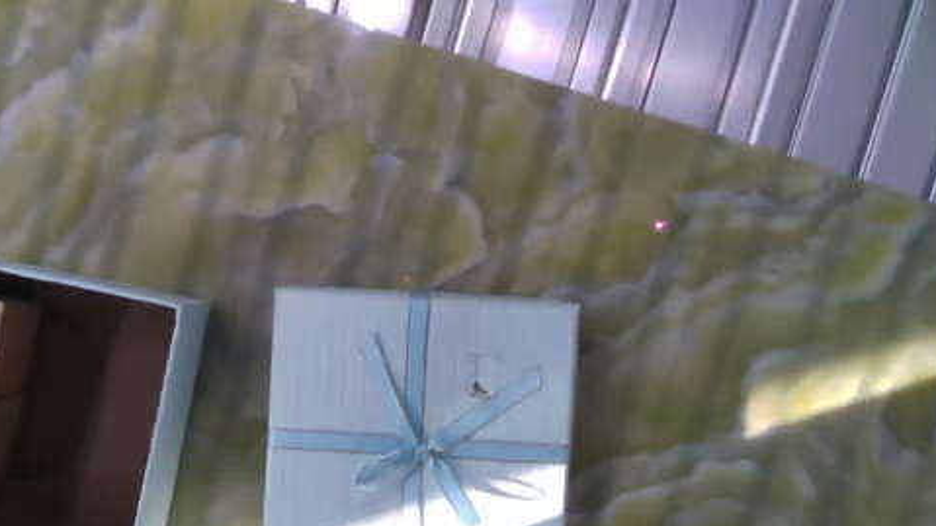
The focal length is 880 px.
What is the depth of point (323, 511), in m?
0.42
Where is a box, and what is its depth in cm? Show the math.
Location: (425, 380)
Edges: (271, 436), (567, 455)
Span in pixels = sqrt((567 - 271)**2 + (455 - 436)**2) = 297 px
Actual span ~ 13.9 cm
Depth = focal length * actual span / span in pixels = 880 * 13.9 / 297 = 41.2 cm
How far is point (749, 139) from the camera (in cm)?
43.9
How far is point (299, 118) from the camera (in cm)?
43.5
